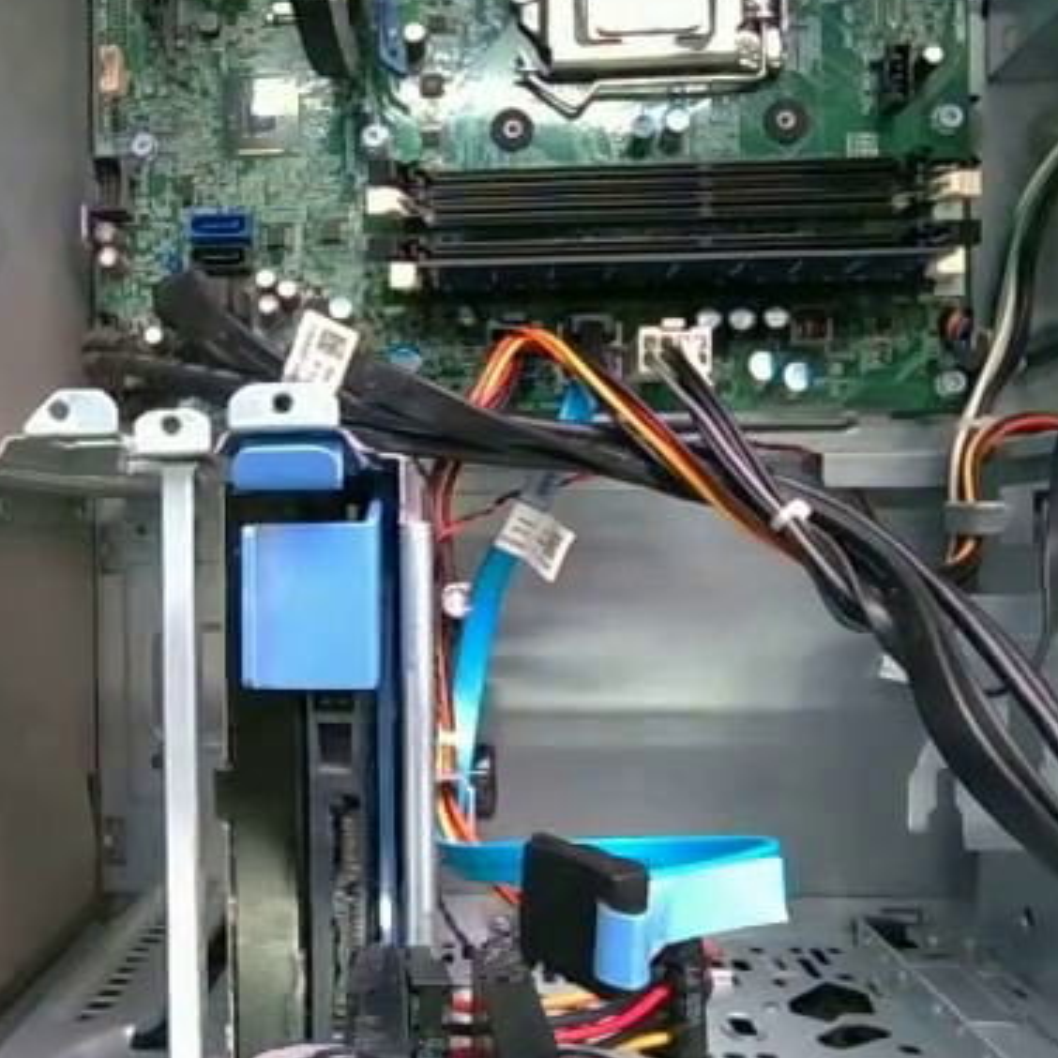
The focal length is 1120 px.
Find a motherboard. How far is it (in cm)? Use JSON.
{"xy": [634, 108], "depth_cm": 30.8}
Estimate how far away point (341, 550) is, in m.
0.18
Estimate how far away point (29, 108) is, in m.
0.28
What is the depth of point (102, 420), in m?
0.18
